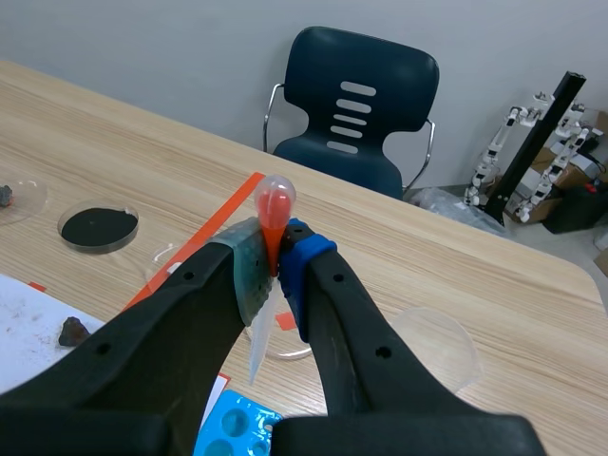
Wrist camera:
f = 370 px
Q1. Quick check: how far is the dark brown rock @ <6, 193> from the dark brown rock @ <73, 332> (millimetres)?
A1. 236

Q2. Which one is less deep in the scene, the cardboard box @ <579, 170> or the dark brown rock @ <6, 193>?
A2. dark brown rock

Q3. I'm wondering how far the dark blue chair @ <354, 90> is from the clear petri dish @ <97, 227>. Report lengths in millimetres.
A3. 890

